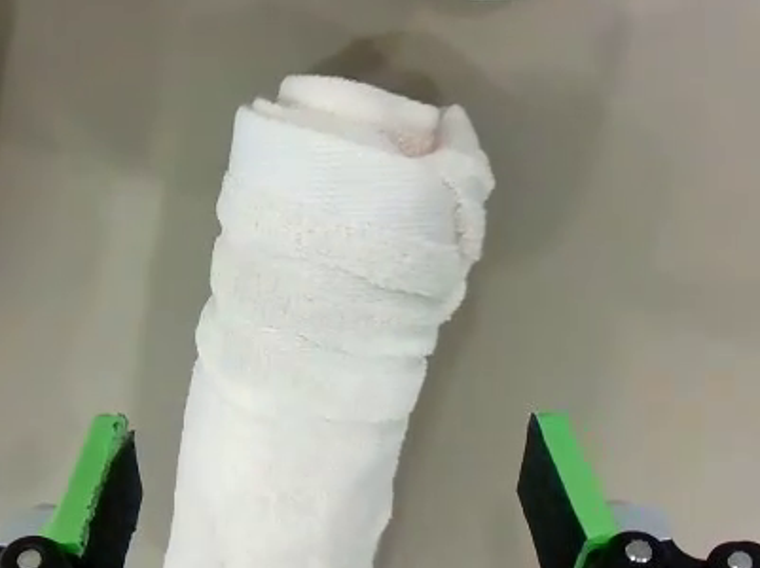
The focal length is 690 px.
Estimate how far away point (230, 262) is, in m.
0.181
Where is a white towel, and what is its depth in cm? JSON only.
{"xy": [355, 184], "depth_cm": 16.9}
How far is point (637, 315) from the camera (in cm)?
23.0
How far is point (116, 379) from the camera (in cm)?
25.8
